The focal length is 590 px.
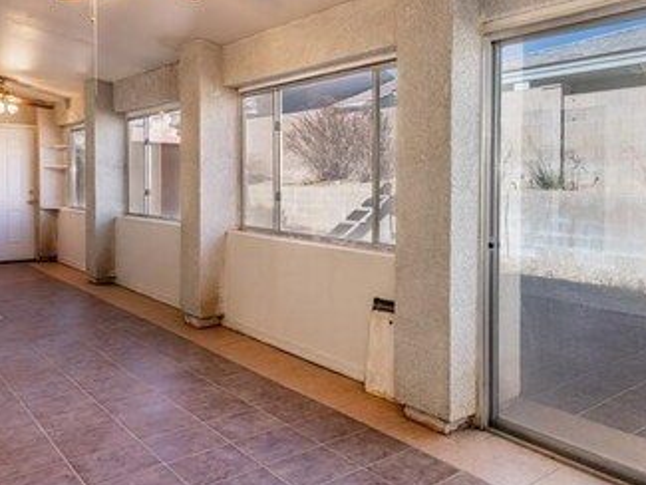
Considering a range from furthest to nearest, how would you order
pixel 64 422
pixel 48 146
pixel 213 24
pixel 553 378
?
pixel 48 146, pixel 213 24, pixel 64 422, pixel 553 378

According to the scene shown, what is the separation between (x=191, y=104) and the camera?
217 inches

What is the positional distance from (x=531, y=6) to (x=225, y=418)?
2.79 m

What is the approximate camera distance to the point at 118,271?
7.97 metres

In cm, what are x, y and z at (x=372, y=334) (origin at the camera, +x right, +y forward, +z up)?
(34, 380, -59)

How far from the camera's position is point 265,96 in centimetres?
525

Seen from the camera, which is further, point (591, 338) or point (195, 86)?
point (195, 86)

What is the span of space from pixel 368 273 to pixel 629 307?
1781 mm

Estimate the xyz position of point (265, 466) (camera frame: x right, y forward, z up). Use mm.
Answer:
(-257, 2914, -1059)

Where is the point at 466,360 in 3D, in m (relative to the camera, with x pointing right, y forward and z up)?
(0.78, 3.14, -0.64)

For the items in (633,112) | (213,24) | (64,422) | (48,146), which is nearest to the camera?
(633,112)

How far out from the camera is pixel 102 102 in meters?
7.75

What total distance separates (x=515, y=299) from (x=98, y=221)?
6263mm

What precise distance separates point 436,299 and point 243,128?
10.1 feet

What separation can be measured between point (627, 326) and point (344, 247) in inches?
83.1

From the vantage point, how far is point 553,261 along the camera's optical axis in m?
2.87

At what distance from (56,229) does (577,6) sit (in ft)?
30.9

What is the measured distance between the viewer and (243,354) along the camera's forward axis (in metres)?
4.77

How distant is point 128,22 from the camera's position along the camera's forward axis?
5181mm

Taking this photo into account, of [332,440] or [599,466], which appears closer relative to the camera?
[599,466]

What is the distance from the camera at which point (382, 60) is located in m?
3.94

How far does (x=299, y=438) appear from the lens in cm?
321

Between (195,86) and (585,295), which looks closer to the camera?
(585,295)
